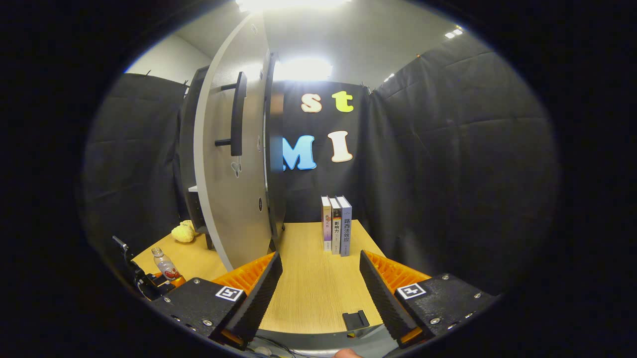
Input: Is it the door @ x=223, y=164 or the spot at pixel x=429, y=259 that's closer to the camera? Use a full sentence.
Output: Comparing how far the door @ x=223, y=164 and the spot at pixel x=429, y=259 are from the camera, the nearer is the door @ x=223, y=164.
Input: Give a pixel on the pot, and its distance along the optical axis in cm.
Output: I don't see the pot anywhere in the frame.
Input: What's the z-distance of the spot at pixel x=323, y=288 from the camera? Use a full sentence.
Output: The spot at pixel x=323, y=288 lies at roughly 40.7 centimetres from the camera.
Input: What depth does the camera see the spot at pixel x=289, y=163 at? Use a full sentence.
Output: In this image, the depth of the spot at pixel x=289, y=163 is roughly 109.4 centimetres.
